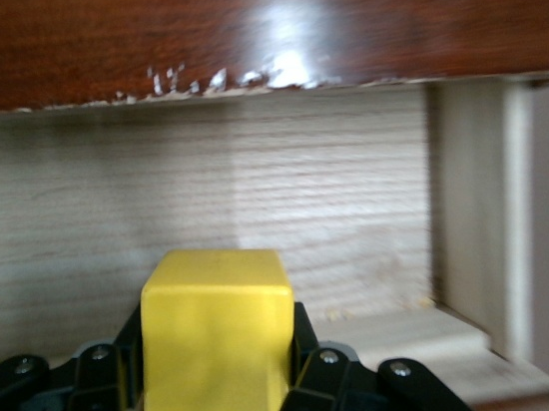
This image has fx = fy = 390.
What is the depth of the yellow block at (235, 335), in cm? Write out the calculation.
Real size ≈ 5.1 cm
Endpoints: (142, 335), (291, 335)
Apparent size = 291 - 142 = 149 px
Depth = focal length · real size / apparent size = 390 · 5.1 / 149 = 13.3 cm
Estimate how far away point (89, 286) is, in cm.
20.8
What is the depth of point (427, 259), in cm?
23.4
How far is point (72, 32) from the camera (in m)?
0.119
